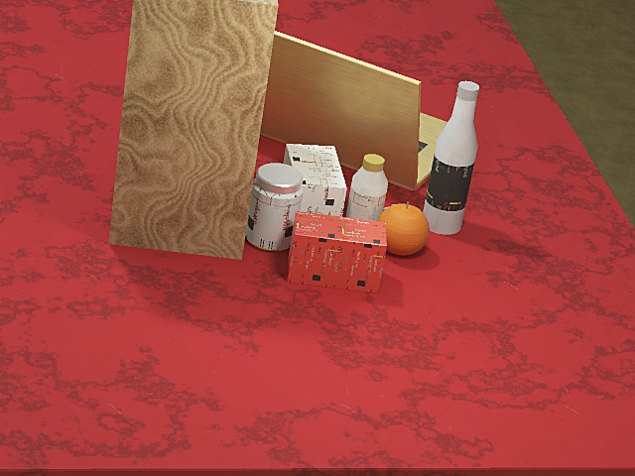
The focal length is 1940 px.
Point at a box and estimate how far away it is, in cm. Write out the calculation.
Location: (336, 252)
Endpoints: (289, 246), (384, 258)
Size in the image = sqrt((384 - 289)^2 + (258 - 246)^2) = 96 px
Real size: about 13.1 cm
Distance = focal length * real size / size in the image = 1940 * 13.1 / 96 = 264.7 cm
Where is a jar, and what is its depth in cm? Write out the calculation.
Location: (274, 206)
Endpoints: (268, 251), (281, 164)
Size in the image = sqrt((281 - 268)^2 + (251 - 164)^2) = 88 px
Real size: about 12.5 cm
Distance = focal length * real size / size in the image = 1940 * 12.5 / 88 = 275.6 cm
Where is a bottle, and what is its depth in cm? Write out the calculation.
Location: (368, 189)
Endpoints: (363, 219), (375, 154)
Size in the image = sqrt((375 - 363)^2 + (219 - 154)^2) = 66 px
Real size: about 9.5 cm
Distance = focal length * real size / size in the image = 1940 * 9.5 / 66 = 279.2 cm
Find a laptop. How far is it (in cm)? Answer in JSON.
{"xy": [348, 110], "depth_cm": 290.8}
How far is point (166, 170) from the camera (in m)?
2.645
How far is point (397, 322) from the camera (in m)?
2.635
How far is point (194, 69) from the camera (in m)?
2.568
